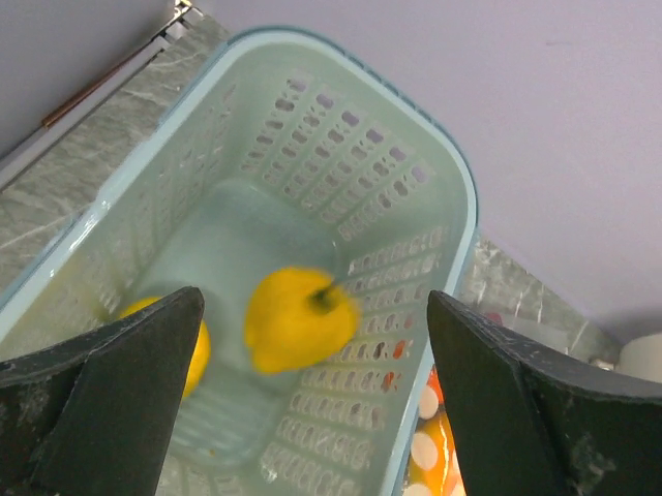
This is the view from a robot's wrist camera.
[request] Quick check: width of the loose yellow fruit?
[reply] Roughly 87mm.
[request] What's the range from the camera to the green basket?
[reply] I'd estimate 301mm.
[request] How far does the green basket at x=393, y=155 sit from the loose yellow fruit at x=295, y=331?
[reply] Looks like 147mm.
